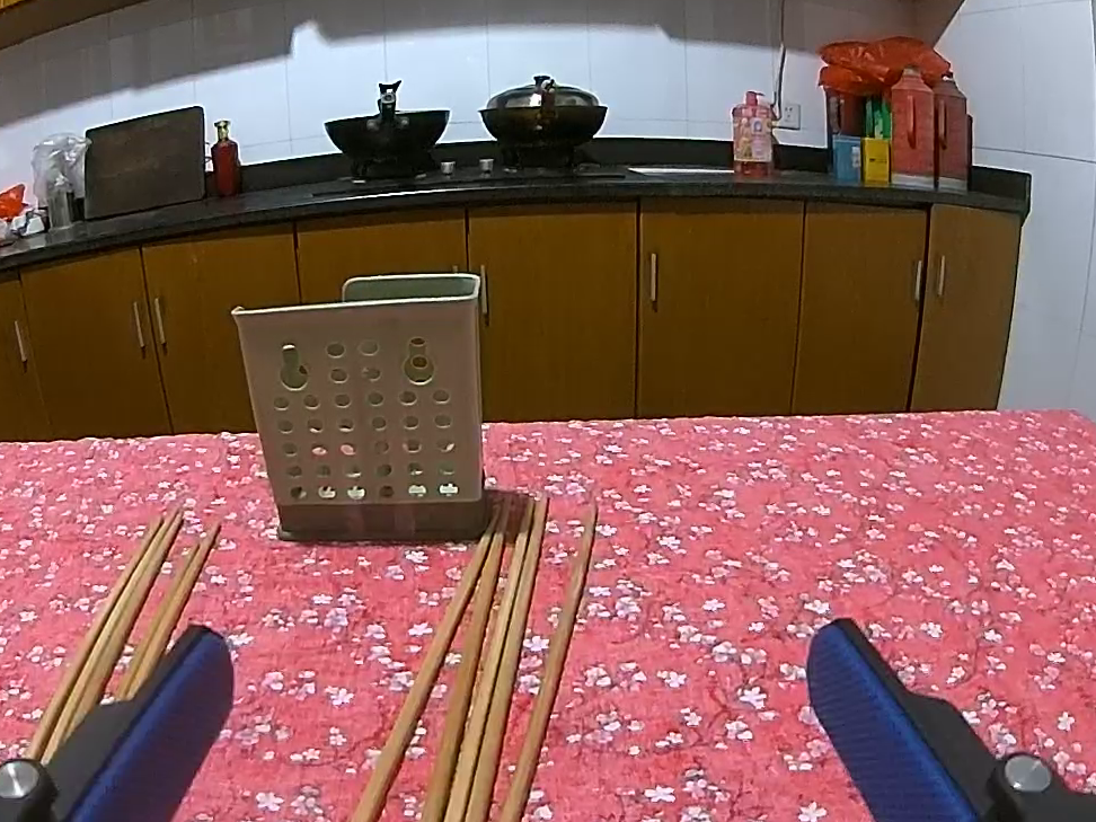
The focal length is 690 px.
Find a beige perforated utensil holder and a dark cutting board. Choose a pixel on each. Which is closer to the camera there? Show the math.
Beige perforated utensil holder: at (367, 388), depth ≈ 36.7 cm
Dark cutting board: at (141, 164), depth ≈ 175.4 cm
Compare the depths: 36.7 < 175.4
Closer to the camera: beige perforated utensil holder
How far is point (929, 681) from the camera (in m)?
0.266
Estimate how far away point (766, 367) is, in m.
1.650
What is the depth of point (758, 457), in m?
0.499
